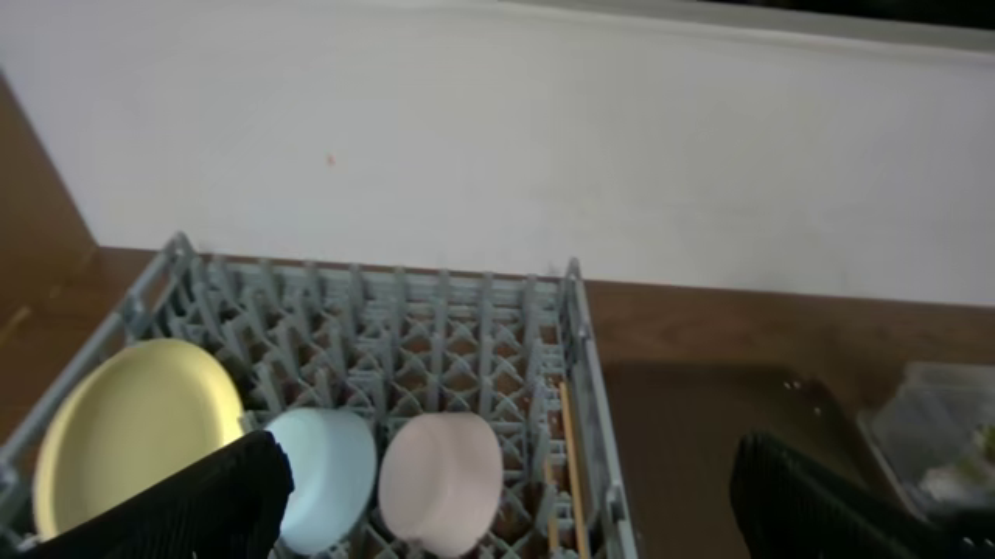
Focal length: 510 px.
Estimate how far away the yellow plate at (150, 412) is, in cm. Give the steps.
True span ≈ 14.8 cm
Edges: (36, 474), (223, 370)
Span in pixels = √((223 - 36)² + (474 - 370)²) = 214 px
Depth = focal length × true span / span in pixels = 510 × 14.8 / 214 = 35.3 cm
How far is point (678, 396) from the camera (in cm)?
60.7
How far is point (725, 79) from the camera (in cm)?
56.9
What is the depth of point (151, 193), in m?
0.65
